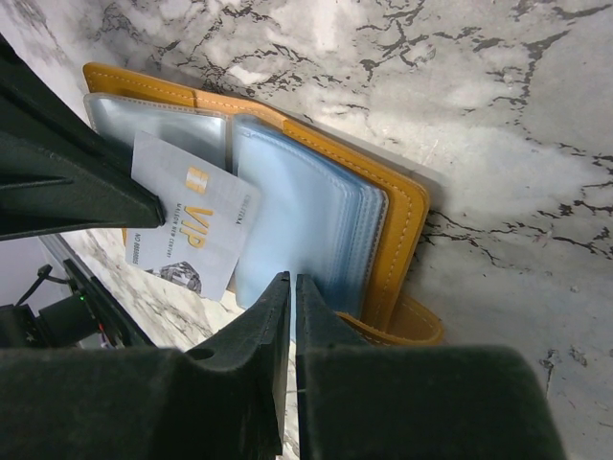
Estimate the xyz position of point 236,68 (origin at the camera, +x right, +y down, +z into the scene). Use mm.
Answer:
(-28, -62, 142)

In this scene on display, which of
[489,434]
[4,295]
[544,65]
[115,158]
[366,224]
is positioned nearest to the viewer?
[489,434]

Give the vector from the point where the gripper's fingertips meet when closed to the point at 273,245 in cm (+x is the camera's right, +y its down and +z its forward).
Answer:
(-0.9, -1.4, 0.4)

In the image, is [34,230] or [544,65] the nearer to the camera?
[544,65]

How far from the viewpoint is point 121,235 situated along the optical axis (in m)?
0.330

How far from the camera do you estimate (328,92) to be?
0.117 m

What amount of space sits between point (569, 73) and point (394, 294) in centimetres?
7.4

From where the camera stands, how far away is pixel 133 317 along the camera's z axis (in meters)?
0.419

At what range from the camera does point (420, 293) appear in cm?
12.1

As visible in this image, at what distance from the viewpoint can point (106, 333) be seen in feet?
1.696

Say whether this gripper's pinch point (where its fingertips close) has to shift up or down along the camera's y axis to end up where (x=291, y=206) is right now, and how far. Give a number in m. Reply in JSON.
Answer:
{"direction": "up", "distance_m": 0.029}

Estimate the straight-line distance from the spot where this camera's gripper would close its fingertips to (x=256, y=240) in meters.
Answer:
0.026

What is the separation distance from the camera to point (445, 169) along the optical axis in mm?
100

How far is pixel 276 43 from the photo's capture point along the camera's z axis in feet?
0.405

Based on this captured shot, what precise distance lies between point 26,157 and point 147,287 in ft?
0.694

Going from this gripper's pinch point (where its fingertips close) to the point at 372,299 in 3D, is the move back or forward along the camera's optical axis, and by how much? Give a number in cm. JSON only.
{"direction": "back", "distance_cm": 2.1}

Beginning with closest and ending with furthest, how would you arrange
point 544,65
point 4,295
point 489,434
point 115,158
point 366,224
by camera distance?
point 489,434 < point 544,65 < point 366,224 < point 115,158 < point 4,295

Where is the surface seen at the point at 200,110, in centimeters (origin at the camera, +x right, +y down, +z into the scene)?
(-4.2, -4.7, 14.5)

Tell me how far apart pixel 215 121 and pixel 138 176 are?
43 millimetres

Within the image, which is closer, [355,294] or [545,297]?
[545,297]

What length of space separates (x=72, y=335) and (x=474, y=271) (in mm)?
548

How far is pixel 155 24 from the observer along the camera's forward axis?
168mm

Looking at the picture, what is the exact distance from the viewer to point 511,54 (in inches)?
3.13

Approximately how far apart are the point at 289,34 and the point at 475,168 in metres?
0.071

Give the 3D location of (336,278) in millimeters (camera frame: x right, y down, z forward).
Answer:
(9, 16, 130)

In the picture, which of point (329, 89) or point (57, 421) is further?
point (329, 89)

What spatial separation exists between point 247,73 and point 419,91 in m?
0.070
